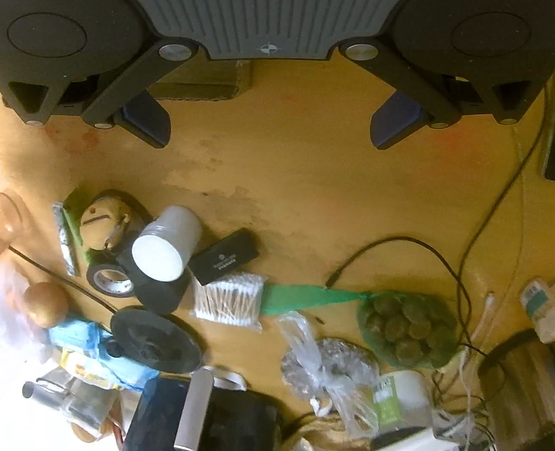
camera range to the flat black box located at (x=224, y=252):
11.3 inches.
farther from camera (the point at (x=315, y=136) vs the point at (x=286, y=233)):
The point at (x=286, y=233).
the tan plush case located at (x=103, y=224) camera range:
10.3 inches.
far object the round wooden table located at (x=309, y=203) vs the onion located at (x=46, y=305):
The onion.
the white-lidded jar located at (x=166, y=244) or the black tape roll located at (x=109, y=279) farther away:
The black tape roll.
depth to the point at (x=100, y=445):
16.7 inches.
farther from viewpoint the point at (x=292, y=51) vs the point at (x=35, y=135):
The point at (x=35, y=135).
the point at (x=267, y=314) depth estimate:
13.8 inches.
